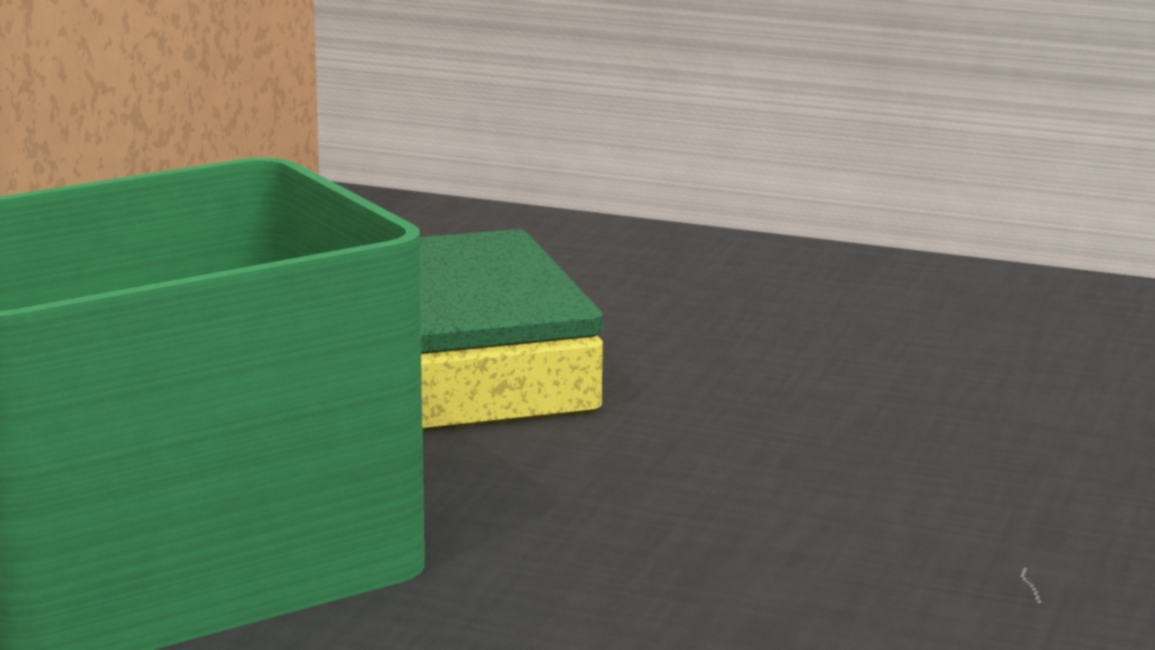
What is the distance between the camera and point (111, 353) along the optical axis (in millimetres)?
398

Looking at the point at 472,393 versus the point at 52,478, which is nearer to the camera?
the point at 52,478

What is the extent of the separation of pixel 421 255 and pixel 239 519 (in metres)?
0.15

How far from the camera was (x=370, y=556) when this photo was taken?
442mm

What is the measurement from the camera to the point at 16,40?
1.639 ft

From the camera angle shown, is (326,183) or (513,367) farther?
(513,367)

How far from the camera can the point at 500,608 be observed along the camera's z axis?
0.44 m

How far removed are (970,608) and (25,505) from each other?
0.18 meters

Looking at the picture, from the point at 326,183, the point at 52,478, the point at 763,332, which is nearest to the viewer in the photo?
the point at 52,478

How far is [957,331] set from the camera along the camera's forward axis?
58.7 cm

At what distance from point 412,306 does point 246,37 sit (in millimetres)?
205

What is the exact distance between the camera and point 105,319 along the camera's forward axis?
0.40 meters

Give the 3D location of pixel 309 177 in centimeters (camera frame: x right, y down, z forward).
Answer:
(-5.5, -3.0, 46.5)

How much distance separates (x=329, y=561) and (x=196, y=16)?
199mm

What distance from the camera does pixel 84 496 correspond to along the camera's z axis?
40.4 centimetres

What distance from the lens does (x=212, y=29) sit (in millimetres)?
593

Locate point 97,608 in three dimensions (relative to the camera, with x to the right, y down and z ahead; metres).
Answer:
(-0.088, 0.052, 0.412)

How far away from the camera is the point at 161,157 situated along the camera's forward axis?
57.3cm

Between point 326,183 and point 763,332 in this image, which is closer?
point 326,183

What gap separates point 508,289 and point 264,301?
13.2 cm

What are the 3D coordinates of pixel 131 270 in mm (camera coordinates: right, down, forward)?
(-93, -11, 469)

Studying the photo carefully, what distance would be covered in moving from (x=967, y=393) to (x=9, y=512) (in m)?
0.24

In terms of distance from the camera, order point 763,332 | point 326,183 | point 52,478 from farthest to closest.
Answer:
point 763,332 → point 326,183 → point 52,478
